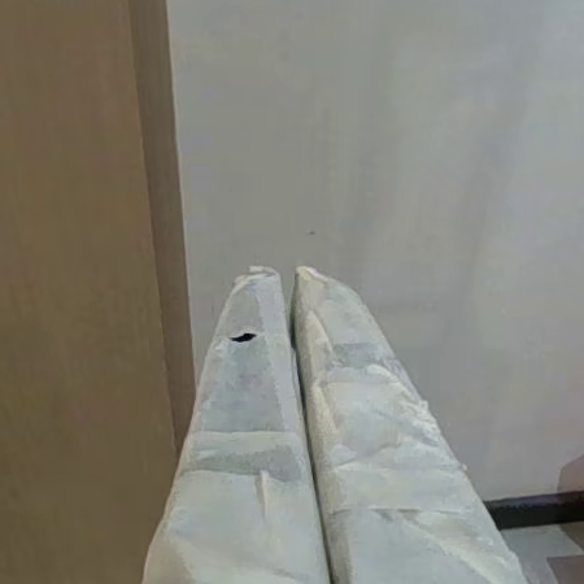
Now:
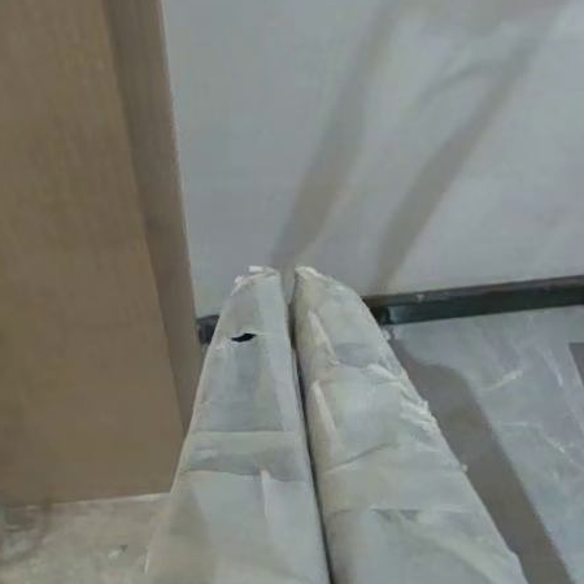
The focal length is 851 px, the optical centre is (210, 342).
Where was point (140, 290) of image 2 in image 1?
[164, 434]
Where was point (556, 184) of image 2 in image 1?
[505, 401]
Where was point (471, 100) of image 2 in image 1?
[422, 323]
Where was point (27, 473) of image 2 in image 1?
out of view
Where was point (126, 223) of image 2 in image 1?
[157, 368]
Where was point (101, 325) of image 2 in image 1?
[131, 472]
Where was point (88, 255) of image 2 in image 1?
[127, 397]
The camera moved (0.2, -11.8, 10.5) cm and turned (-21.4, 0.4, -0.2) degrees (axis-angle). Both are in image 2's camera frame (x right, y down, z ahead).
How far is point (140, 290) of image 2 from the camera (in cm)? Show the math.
Match in image 1: (164, 434)
Lens distortion: small
With the camera's turn undone = (164, 434) rotated by (21.4, -0.4, 0.2) degrees = (157, 110)
Shift in y = 110 - 290 = -180 px
Pixels from centre = 110 - 342 = -232 px
Depth = (focal length * move down - pixels from centre * move ahead) / shift = (851 * (-11.8) - (-232) * 10.5) / (-180) = (-10041.8 - (-2436)) / (-180) = -7605.8 / (-180) = 42.3 cm
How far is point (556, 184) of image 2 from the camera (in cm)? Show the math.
Match in image 1: (505, 401)
Lens distortion: small
With the camera's turn undone = (505, 401) rotated by (21.4, -0.4, 0.2) degrees = (512, 76)
Shift in y = 76 - 184 = -108 px
Pixels from centre = 76 - 342 = -266 px
Depth = (focal length * move down - pixels from centre * move ahead) / shift = (851 * (-11.8) - (-266) * 10.5) / (-108) = (-10041.8 - (-2793)) / (-108) = -7248.8 / (-108) = 67.1 cm
